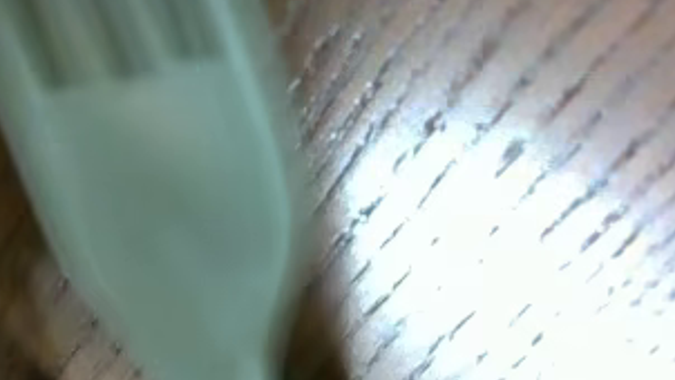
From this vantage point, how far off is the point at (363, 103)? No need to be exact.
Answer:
3 inches
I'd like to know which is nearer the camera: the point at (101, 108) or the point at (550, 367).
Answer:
the point at (101, 108)
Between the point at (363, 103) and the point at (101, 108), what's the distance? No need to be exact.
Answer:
1 inch
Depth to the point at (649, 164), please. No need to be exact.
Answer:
3 inches
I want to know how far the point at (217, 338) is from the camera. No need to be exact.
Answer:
3 inches
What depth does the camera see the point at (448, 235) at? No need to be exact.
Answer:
3 inches
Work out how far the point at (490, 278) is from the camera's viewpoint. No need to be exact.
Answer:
4 inches
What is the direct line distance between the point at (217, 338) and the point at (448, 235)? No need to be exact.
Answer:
1 inch
